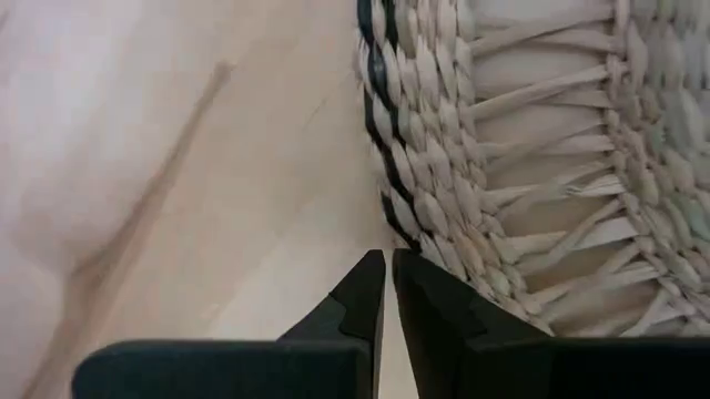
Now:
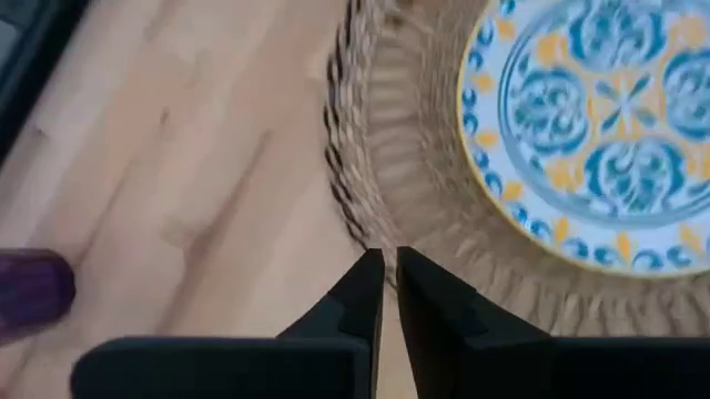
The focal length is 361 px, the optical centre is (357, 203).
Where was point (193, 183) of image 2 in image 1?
[60, 163]
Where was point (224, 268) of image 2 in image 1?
[122, 330]
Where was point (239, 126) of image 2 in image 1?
[148, 58]
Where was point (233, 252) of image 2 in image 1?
[138, 306]
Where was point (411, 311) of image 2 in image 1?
on the gripper
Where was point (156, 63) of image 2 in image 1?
out of view
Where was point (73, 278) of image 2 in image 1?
out of view
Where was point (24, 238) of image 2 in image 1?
out of view
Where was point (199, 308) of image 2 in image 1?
hidden
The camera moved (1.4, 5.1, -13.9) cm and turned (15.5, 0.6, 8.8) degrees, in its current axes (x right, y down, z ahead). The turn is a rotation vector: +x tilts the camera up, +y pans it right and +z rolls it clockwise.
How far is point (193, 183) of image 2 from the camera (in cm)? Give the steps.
Match in image 1: (60, 163)
Lens distortion: small
Corrected for the turn = (60, 163) rotated by (-15.5, -0.6, -8.8) degrees = (51, 309)
Disparity in x = 51 - 193 = -142 px
Pixels from centre = 51 - 357 = -306 px
Depth = (focal length * move right - pixels from centre * move ahead) / disparity = (361 * 1.4 - (-306) * (-13.9)) / (-142) = (505.4 - 4253.4) / (-142) = -3748 / (-142) = 26.4 cm
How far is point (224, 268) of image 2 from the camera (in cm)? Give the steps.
Match in image 1: (122, 330)
Lens distortion: small
Corrected for the turn = (122, 330) rotated by (-15.5, -0.6, -8.8) degrees = (111, 500)
Disparity in y = 500 - 268 = 232 px
Pixels from centre = 500 - 203 = 297 px
Depth = (focal length * move down - pixels from centre * move ahead) / disparity = (361 * 5.1 - 297 * (-13.9)) / 232 = (1841.1 - (-4128.3)) / 232 = 5969.4 / 232 = 25.7 cm
